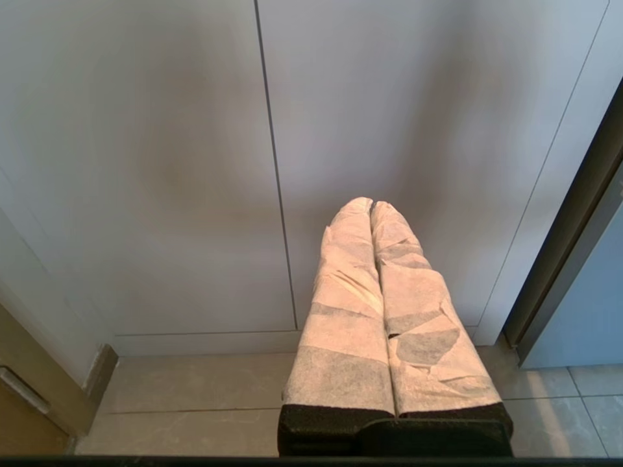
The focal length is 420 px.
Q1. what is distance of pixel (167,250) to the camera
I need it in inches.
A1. 35.0 inches, roughly.

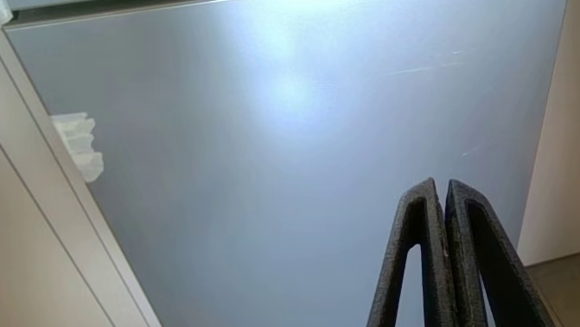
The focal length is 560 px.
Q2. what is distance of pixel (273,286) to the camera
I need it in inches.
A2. 35.6 inches, roughly.

